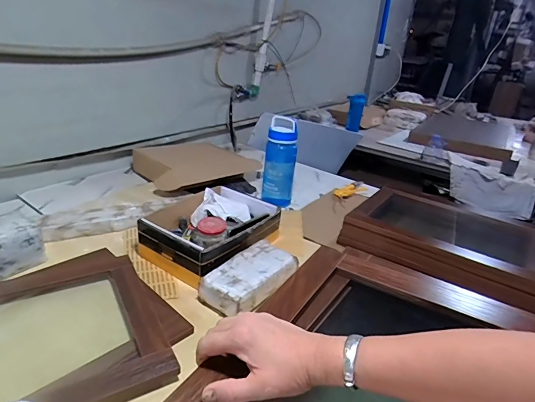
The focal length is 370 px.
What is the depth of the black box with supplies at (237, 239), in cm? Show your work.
Opposite edges: (139, 241), (280, 209)
Real span ≈ 35.7 cm
Span in pixels = √((280 - 139)² + (241 - 209)²) = 145 px
Depth = focal length · real span / span in pixels = 370 · 35.7 / 145 = 91.1 cm
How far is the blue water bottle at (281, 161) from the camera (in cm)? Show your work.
Opposite edges: (286, 116), (275, 205)
Real span ≈ 28.9 cm
Span in pixels = √((286 - 275)² + (205 - 116)²) = 90 px
Depth = focal length · real span / span in pixels = 370 · 28.9 / 90 = 118.8 cm
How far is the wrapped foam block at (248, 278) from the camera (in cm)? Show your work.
Opposite edges: (208, 305), (289, 252)
Real span ≈ 20.5 cm
Span in pixels = √((289 - 208)² + (305 - 252)²) = 97 px
Depth = focal length · real span / span in pixels = 370 · 20.5 / 97 = 78.2 cm
